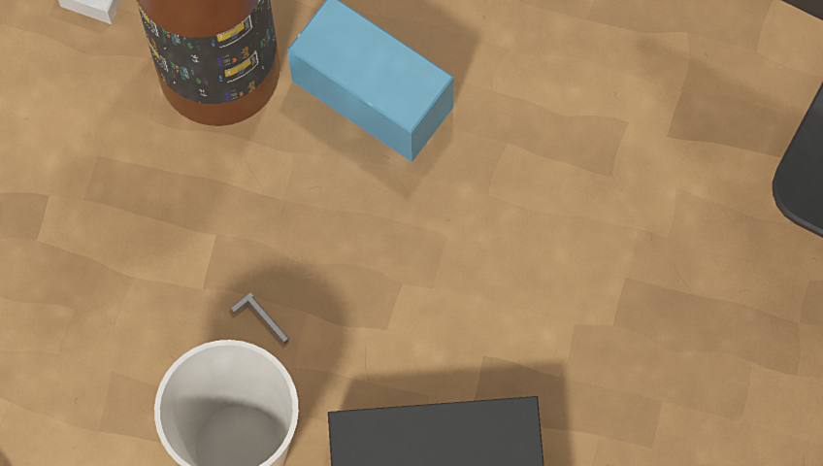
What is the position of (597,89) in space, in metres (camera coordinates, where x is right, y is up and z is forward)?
(0.115, 0.089, 1.662)

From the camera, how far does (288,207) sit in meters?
1.641

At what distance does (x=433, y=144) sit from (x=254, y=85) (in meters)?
0.119

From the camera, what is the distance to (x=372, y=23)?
1.616 metres

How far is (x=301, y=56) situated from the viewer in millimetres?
1610

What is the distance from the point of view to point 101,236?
1637 millimetres

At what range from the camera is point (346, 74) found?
160.6cm

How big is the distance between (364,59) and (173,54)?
0.407 feet

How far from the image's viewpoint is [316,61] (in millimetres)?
1609

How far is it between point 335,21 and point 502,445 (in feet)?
0.910

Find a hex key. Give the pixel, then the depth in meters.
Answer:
(261, 315), 1.616 meters

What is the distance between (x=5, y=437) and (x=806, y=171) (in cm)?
51.1

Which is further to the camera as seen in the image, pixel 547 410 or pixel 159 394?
pixel 547 410

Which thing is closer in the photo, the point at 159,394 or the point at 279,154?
the point at 159,394

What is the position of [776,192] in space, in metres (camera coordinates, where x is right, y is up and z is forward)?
(0.222, 0.025, 1.632)

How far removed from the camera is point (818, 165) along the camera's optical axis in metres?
1.636

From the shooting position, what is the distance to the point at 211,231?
1637 mm
